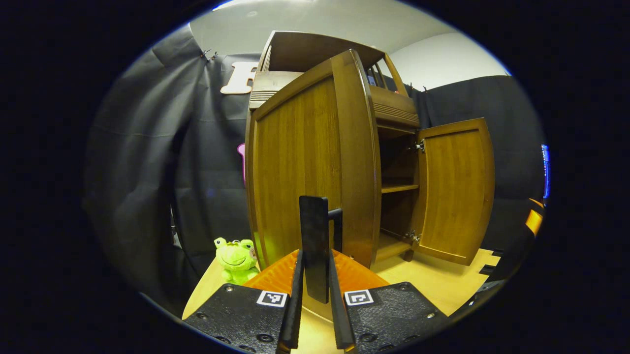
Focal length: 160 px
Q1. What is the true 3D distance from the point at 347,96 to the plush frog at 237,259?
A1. Straight-line distance, the point at 347,96 to the plush frog at 237,259: 478 millimeters.

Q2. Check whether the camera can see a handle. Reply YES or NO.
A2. YES

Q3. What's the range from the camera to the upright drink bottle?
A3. I can't tell, because I don't see any upright drink bottle.

